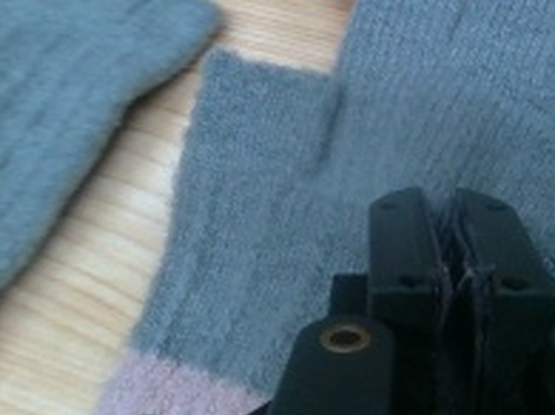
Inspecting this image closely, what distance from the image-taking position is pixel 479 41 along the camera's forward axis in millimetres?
114

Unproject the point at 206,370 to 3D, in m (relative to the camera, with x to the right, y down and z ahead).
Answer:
(-0.012, 0.030, 0.116)

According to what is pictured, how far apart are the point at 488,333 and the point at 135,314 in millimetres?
104

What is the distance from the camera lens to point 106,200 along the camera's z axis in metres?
0.173

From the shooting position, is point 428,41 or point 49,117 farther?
point 49,117

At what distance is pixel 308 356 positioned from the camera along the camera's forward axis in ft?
0.224

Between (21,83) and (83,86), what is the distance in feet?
0.062

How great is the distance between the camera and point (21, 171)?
16.9cm

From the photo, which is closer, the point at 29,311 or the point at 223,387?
the point at 223,387

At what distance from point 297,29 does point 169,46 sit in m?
0.037

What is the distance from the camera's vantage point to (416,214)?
0.094 metres

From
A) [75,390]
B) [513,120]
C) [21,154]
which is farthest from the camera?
[21,154]

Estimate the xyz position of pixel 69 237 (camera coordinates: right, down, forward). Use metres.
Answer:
(-0.053, 0.008, 0.171)

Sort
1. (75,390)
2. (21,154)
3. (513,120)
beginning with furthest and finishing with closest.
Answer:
(21,154) > (75,390) > (513,120)

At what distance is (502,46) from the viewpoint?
111 millimetres

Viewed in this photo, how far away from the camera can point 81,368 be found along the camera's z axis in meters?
0.154

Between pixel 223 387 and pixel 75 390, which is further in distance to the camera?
pixel 75 390

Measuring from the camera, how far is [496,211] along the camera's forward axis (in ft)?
0.303

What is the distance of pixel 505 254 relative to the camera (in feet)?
0.261

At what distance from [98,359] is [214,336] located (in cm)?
4.8

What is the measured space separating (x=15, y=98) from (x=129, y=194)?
0.138ft

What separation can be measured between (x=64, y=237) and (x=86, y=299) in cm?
2.0

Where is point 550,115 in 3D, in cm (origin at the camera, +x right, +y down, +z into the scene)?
(4.8, -1.6, 10.3)
